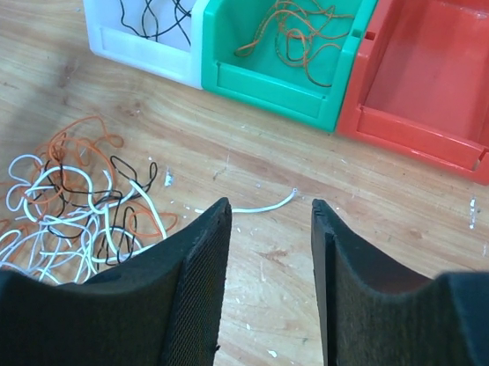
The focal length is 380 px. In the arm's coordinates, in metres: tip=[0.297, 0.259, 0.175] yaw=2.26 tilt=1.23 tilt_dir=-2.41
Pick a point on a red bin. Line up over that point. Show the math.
Red bin: pixel (446, 47)
Where the gripper would land: (304, 256)
Gap right in the picture ≈ 0.130 m
Gap up in the picture ≈ 0.182 m
Picture right, in the arm's axes = (cos(yaw), sin(yaw)) = (cos(2.26), sin(2.26)) = (-0.636, 0.772)
Picture up, in the arm's axes = (-sin(yaw), cos(yaw)) = (-0.772, -0.636)
Move = gap right · picture right + gap up · picture up = 0.130 · (-0.636, 0.772) + 0.182 · (-0.772, -0.636) = (-0.223, -0.015) m
Target = tip + move = (0.297, 0.259) + (-0.223, -0.015) = (0.074, 0.244) m
Length of the move = √((-0.223)² + (-0.015)²) = 0.224 m
Lined up before the move (within 0.02 m)? 0.224 ≥ 0.02, so no
